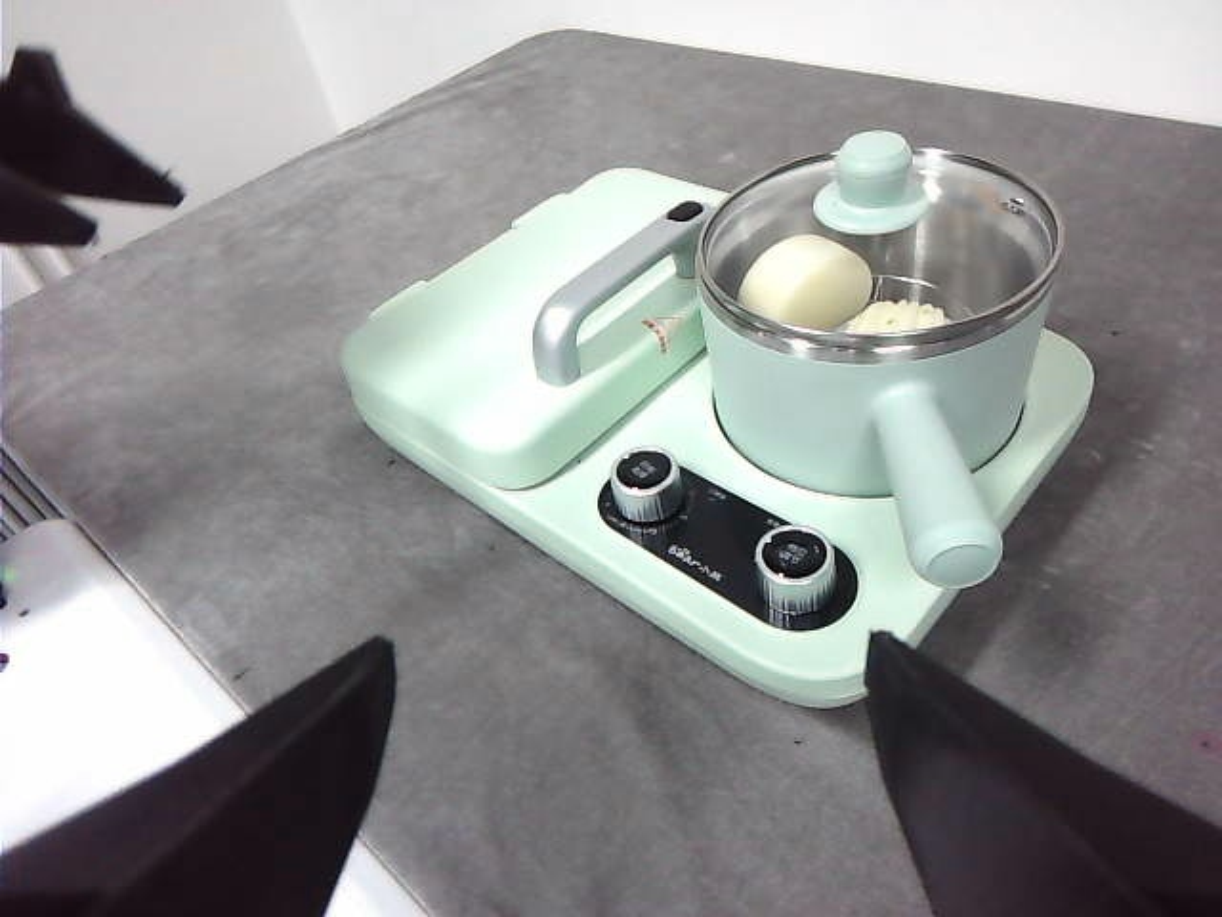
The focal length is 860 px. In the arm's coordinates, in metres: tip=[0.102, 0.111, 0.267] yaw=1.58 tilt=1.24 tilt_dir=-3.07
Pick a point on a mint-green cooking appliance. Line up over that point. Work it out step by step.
Mint-green cooking appliance: pixel (573, 526)
Going straight down, the gripper lands: below the image
Gap right in the image ≈ -0.061 m
Gap up in the image ≈ 0.218 m
Image right, in the arm's axes = (cos(yaw), sin(yaw)) = (cos(1.58), sin(1.58)) = (-0.009, 1.000)
Image up, in the arm's axes = (-sin(yaw), cos(yaw)) = (-1.000, -0.009)
Move = gap right × image right + gap up × image up = -0.061 × (-0.009, 1.000) + 0.218 × (-1.000, -0.009) = (-0.217, -0.063) m
Goal = tip + move = (0.102, 0.111) + (-0.217, -0.063) = (-0.115, 0.048) m
Distance to move = √((-0.217)² + (-0.063)²) = 0.226 m
Already lined up (within 0.02 m)? 0.226 ≥ 0.02, so no
